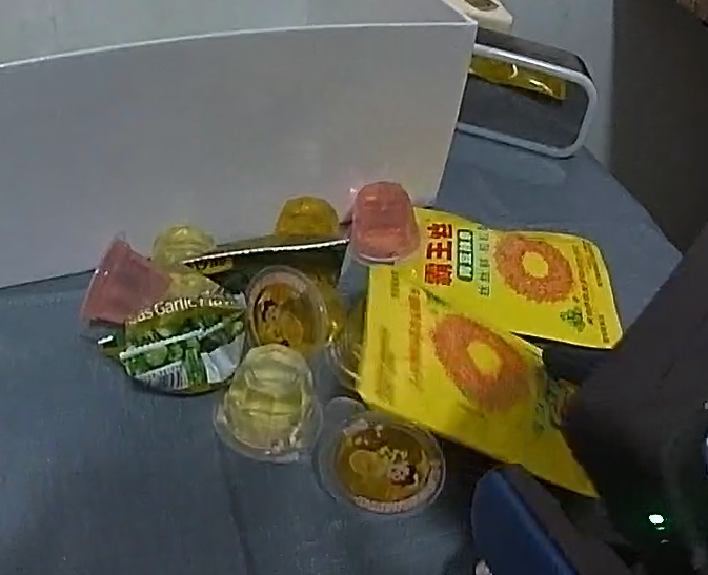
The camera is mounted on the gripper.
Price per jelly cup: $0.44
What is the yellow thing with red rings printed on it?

It looks like a snack packet with Chinese writing on it.

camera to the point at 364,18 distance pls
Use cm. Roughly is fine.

41 cm

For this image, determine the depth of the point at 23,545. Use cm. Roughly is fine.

20 cm

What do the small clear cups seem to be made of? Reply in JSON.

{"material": "plastic"}

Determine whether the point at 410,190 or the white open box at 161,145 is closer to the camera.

The white open box at 161,145

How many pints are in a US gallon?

8 pints

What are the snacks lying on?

A blue-grey cloth surface

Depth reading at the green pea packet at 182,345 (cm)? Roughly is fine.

25 cm

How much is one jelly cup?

$0.44 each

